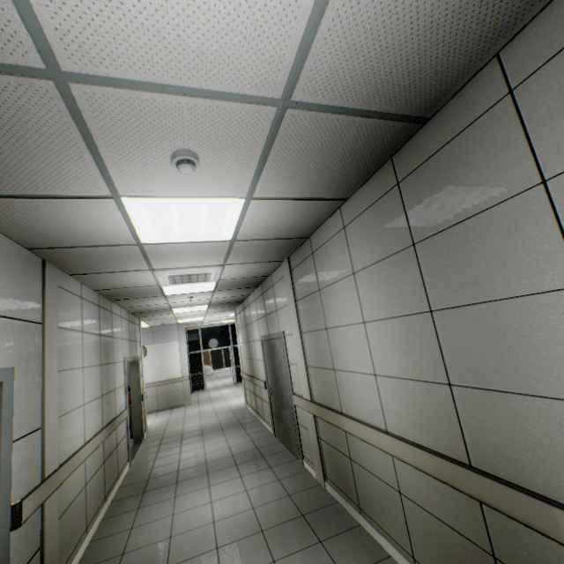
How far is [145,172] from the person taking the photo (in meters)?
1.87

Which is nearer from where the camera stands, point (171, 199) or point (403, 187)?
point (403, 187)

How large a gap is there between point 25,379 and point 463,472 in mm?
3530

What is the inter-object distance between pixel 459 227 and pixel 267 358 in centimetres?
517

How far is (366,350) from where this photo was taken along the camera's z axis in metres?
2.71

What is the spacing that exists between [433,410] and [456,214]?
4.43 feet

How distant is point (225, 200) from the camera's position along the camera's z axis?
94.2 inches

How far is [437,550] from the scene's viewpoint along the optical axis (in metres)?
2.08

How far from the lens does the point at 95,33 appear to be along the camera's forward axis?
3.43 feet

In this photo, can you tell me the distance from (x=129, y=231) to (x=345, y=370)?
264 cm

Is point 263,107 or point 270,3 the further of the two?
point 263,107

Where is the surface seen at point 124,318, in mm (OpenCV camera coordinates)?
(-3691, 858, 6617)

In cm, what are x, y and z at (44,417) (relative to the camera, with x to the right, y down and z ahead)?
(-231, 131, 274)

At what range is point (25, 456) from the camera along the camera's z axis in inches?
95.3

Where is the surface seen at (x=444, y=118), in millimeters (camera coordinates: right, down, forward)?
(993, -999, 1723)

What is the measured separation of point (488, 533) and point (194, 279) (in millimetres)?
4300

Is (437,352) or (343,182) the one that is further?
(343,182)

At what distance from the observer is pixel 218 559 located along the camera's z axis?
2.87 meters

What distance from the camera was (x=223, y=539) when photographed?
3.15 metres

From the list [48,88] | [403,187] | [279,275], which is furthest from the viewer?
[279,275]

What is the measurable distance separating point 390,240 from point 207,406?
1030 cm

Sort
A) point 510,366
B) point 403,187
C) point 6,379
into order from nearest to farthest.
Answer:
point 510,366 < point 403,187 < point 6,379

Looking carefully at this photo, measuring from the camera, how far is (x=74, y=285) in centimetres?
382
